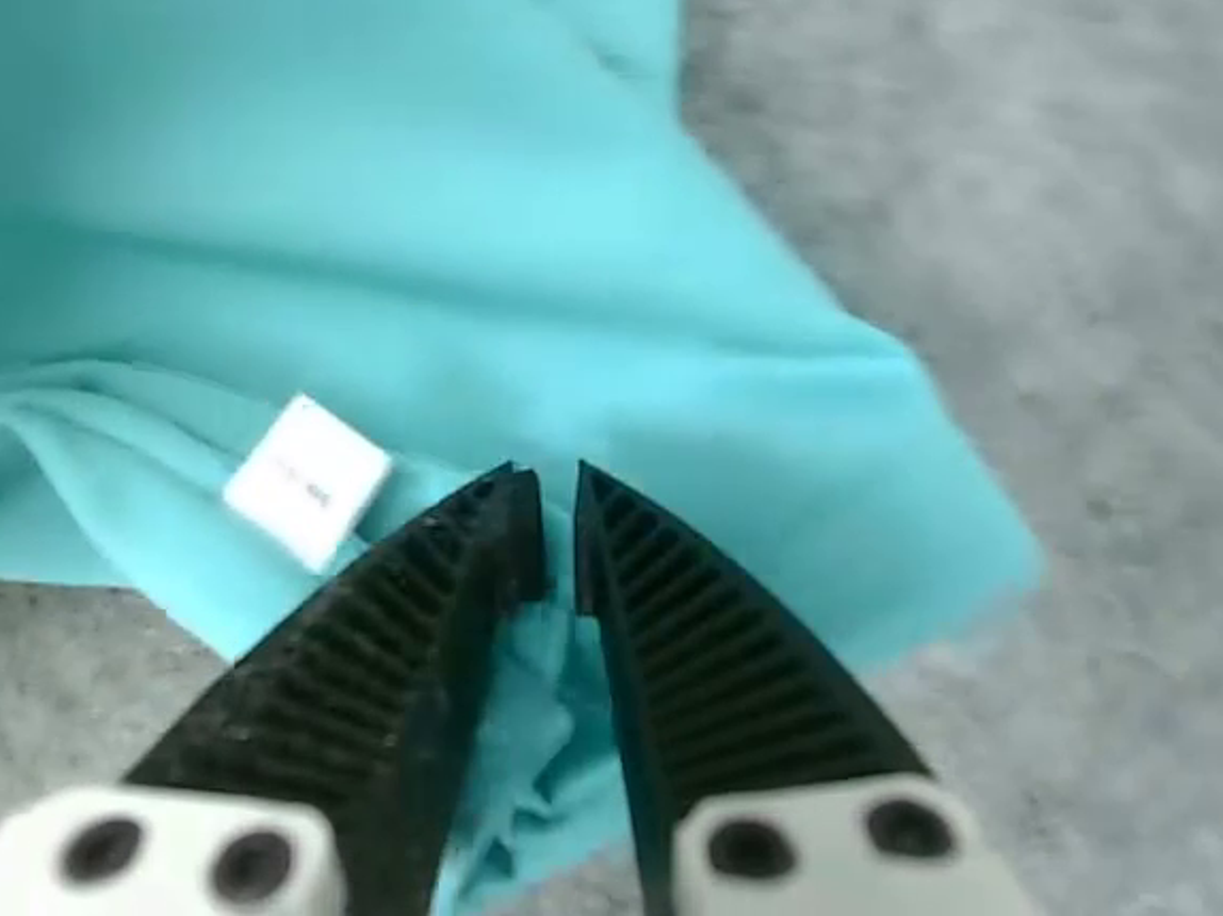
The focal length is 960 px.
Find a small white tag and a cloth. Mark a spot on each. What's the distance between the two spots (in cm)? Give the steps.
Small white tag: at (307, 480), depth ≈ 15.3 cm
Cloth: at (241, 150), depth ≈ 14.1 cm
Gap in the image plane ≈ 5.0 cm
Depth gap = 15.3 − 14.1 = 1.2 cm
Total distance = √(gap in the image plane² + depth gap²) = √(5.0² + 1.2²) = 5.1 cm
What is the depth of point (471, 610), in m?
0.11
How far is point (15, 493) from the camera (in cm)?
15.5
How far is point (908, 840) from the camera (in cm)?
7.7
